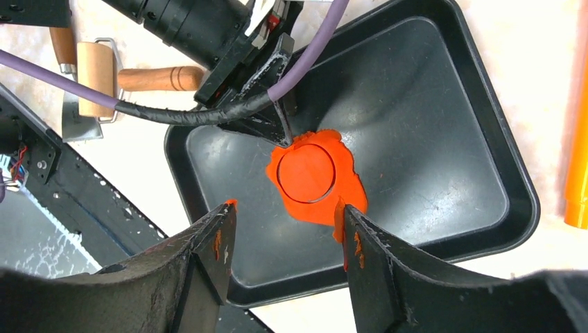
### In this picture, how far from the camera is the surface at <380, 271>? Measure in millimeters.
83 millimeters

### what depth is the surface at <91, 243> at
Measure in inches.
18.1 inches

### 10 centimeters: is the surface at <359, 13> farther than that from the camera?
Yep

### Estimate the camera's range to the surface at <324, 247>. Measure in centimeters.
33.4 centimeters

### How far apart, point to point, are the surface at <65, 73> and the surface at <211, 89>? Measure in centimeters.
35.9 centimeters

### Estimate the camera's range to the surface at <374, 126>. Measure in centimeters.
30.4 centimeters

